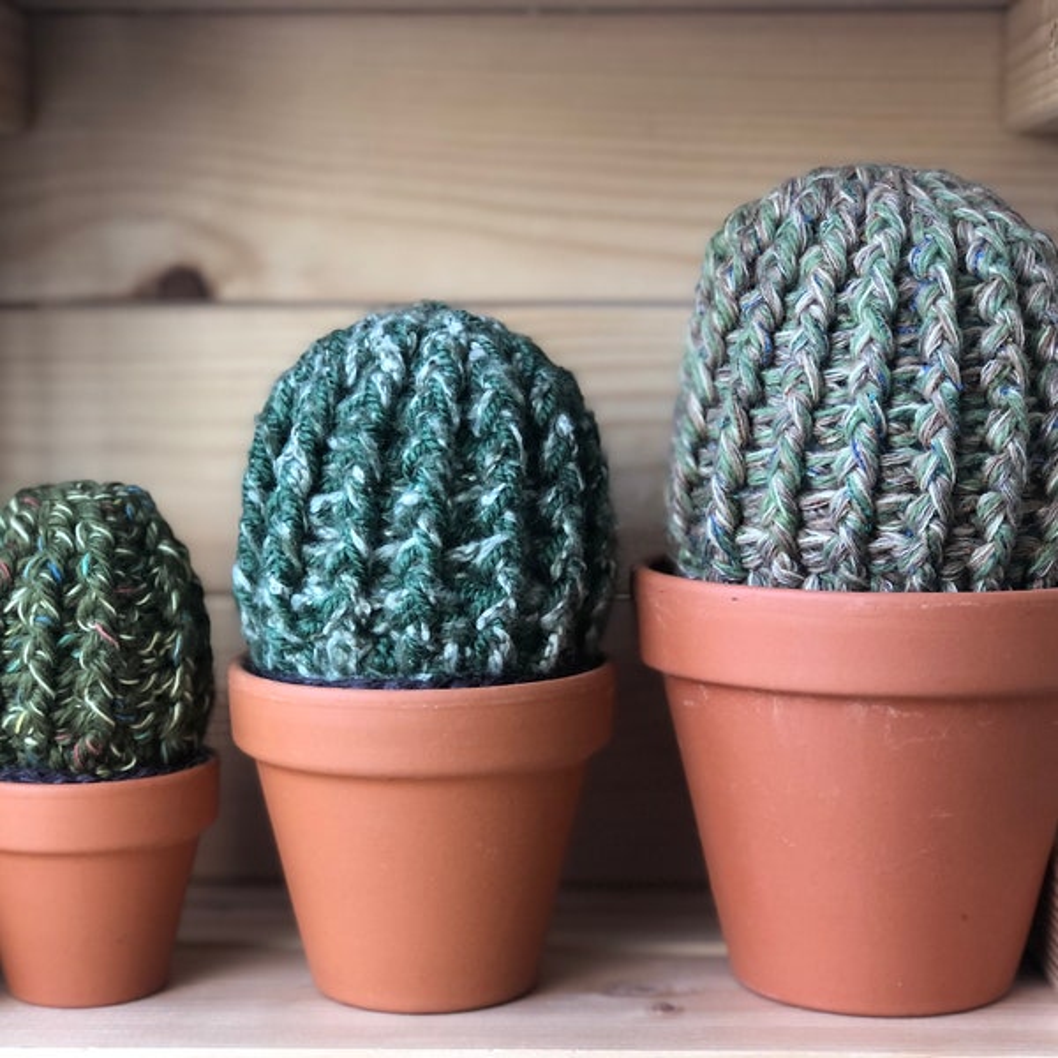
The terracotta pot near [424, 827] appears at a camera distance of 49 centimetres.
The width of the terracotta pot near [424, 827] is 7 centimetres.
